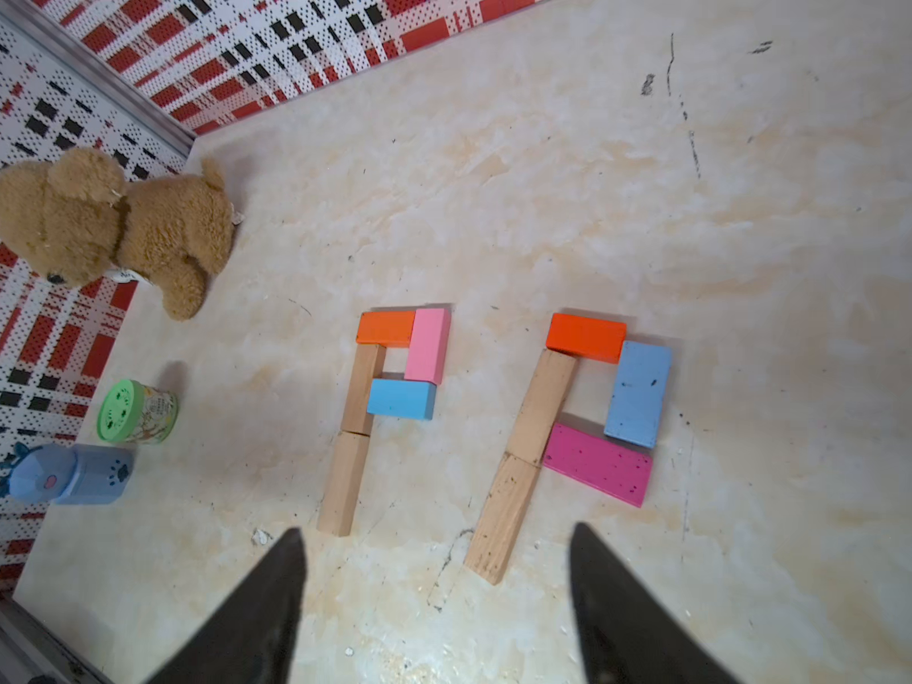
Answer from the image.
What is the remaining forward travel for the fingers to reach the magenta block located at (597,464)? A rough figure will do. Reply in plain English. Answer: 5 inches ahead.
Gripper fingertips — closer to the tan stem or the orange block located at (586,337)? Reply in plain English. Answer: Should be the tan stem.
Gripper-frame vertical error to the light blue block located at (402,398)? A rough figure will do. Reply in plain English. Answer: The gripper should go 4 inches down.
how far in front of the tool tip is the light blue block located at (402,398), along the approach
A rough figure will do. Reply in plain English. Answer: About 8 inches along the axis.
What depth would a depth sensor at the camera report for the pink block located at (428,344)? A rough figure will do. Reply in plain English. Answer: Its depth is about 13 inches.
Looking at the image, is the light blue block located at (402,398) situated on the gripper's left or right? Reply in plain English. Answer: That's left.
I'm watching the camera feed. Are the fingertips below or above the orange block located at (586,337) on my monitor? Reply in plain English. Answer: In the picture, the fingertips are below the orange block located at (586,337).
